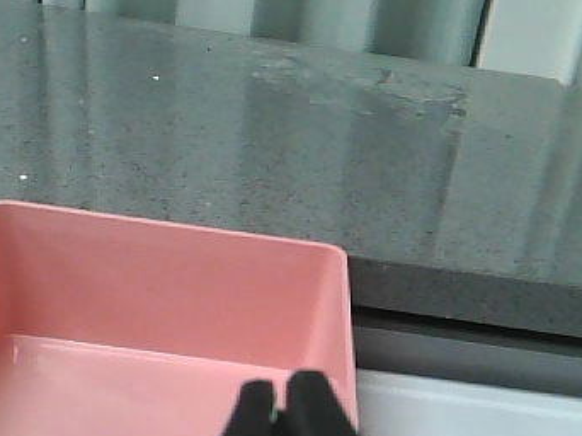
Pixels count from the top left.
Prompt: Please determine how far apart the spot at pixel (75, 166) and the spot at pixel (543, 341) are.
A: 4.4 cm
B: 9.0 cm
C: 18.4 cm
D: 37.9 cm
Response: D: 37.9 cm

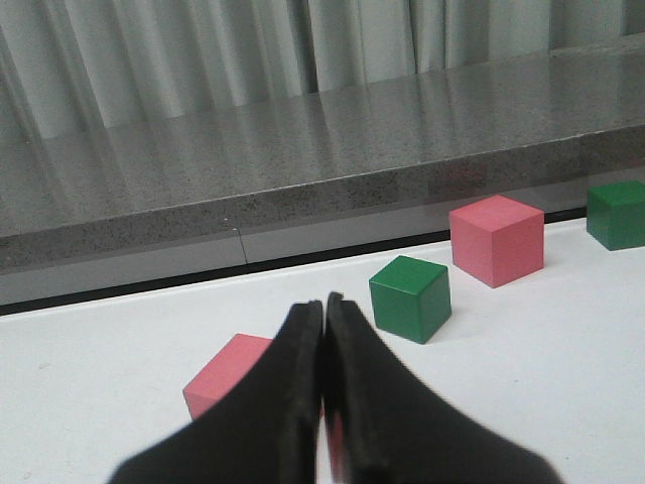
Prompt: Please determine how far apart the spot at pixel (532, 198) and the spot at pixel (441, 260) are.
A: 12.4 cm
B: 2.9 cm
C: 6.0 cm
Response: A: 12.4 cm

